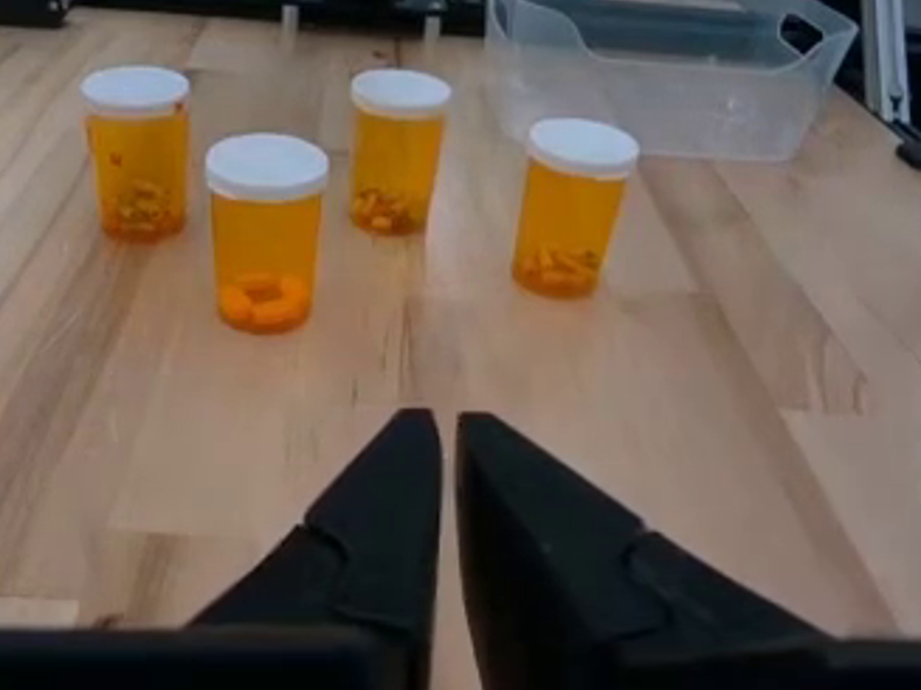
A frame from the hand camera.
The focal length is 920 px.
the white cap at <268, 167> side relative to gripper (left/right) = Left.
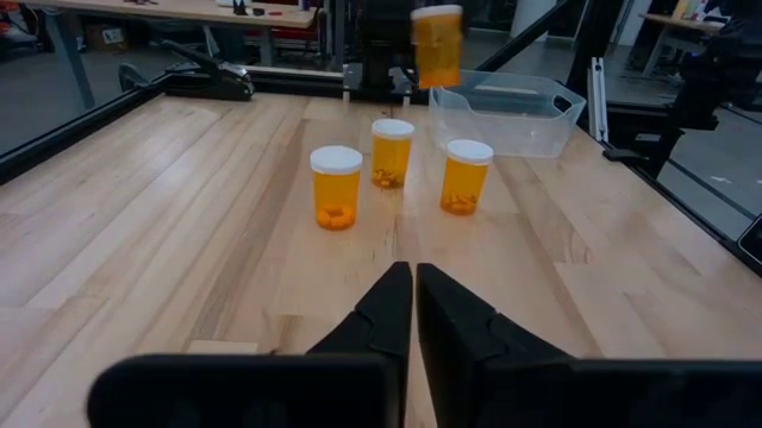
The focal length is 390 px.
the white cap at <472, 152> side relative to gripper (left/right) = Right.
